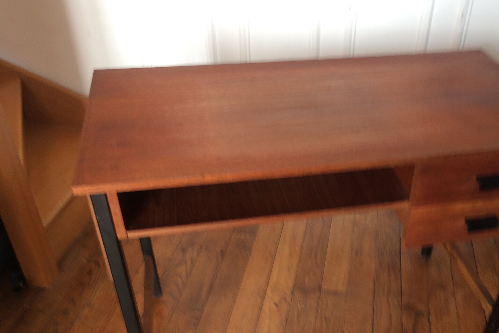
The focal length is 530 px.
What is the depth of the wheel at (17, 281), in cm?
171.1
